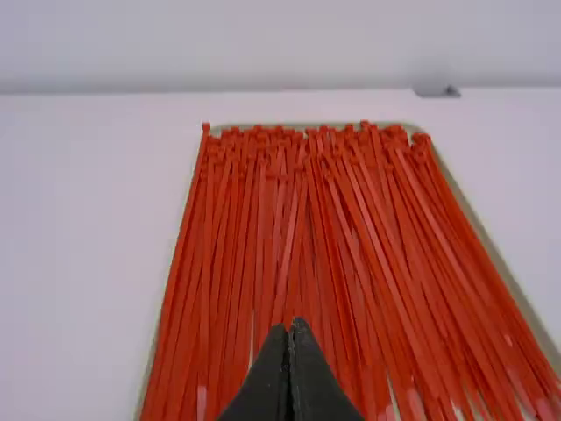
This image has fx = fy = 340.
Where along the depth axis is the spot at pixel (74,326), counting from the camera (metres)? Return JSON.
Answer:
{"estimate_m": 0.235}
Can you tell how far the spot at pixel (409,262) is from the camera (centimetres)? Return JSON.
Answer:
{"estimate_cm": 26.6}
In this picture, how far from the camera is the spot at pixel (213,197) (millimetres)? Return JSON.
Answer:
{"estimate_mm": 317}
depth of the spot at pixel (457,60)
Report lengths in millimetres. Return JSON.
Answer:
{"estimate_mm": 509}
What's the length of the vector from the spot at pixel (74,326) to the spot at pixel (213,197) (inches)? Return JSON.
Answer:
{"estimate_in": 5.8}
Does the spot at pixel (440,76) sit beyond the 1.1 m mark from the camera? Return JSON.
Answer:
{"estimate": false}
